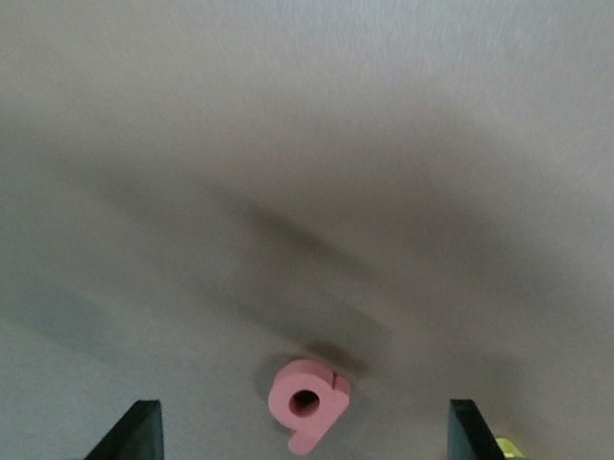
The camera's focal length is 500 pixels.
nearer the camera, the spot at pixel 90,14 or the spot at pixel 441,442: spot at pixel 90,14
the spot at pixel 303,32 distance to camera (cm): 14.0
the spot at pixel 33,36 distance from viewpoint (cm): 15.0
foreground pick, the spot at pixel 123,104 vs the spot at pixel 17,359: spot at pixel 123,104
